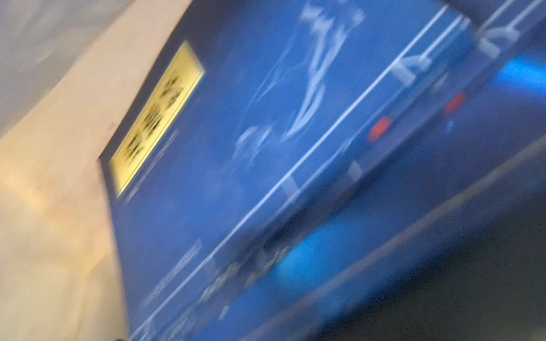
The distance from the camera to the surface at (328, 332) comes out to 120 millimetres.
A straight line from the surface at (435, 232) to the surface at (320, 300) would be 45 millimetres long.
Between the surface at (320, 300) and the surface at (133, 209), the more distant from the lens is the surface at (133, 209).
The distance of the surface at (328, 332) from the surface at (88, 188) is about 179 millimetres.
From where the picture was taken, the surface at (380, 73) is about 107 millimetres away.
